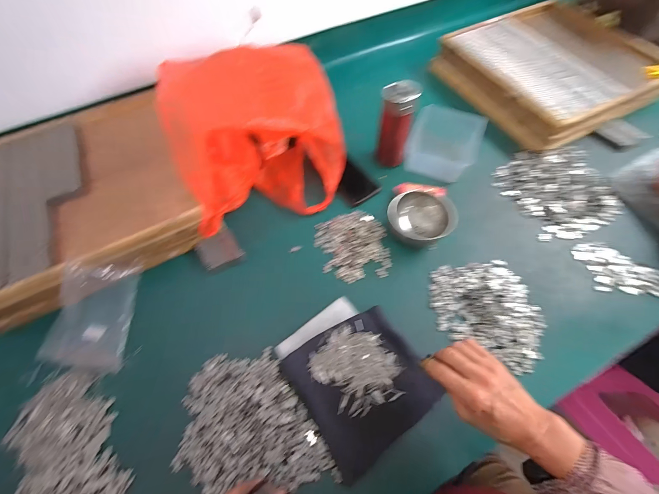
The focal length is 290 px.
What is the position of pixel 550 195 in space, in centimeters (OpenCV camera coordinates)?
(43.6, -10.1, 57.0)

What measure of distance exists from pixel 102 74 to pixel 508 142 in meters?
0.93

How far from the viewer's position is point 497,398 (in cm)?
31.2

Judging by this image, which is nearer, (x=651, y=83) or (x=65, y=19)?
(x=65, y=19)

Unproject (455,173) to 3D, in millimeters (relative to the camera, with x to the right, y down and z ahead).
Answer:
(269, -157, 618)

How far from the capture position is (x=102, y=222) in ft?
1.97

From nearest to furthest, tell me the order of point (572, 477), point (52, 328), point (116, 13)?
point (572, 477) → point (52, 328) → point (116, 13)

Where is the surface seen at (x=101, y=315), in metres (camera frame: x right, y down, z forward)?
(-0.382, 0.115, 0.484)

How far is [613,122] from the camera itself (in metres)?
0.66

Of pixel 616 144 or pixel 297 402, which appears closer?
pixel 297 402

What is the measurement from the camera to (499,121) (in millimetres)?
697

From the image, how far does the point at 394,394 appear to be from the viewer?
42.3 centimetres

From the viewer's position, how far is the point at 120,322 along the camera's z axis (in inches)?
19.39

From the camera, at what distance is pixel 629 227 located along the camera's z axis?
55.1 centimetres

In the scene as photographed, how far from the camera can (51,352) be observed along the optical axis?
469 mm

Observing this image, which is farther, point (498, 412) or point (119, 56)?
point (119, 56)

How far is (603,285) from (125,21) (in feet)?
3.44

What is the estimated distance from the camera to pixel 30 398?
1.477ft

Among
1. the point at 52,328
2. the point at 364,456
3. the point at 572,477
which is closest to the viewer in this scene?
the point at 572,477

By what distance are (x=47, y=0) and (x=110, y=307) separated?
0.54 meters

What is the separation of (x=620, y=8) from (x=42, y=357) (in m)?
1.44

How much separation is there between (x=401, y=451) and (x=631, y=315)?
0.44 m

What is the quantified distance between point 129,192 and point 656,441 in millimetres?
1689
